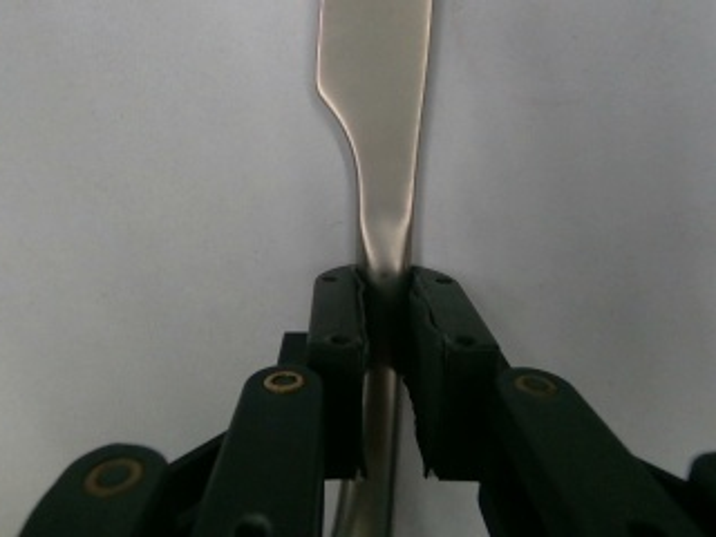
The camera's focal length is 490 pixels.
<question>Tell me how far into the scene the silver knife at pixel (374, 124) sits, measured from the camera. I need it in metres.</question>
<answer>0.079 m</answer>
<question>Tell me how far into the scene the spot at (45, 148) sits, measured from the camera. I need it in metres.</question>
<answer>0.094 m</answer>
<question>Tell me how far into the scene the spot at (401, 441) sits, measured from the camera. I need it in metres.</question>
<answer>0.094 m</answer>
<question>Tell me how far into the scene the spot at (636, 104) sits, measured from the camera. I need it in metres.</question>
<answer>0.097 m</answer>
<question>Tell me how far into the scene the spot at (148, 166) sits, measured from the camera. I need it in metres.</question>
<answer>0.096 m</answer>
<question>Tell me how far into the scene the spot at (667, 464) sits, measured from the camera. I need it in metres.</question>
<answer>0.116 m</answer>
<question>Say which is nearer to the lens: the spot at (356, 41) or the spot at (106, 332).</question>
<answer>the spot at (356, 41)</answer>
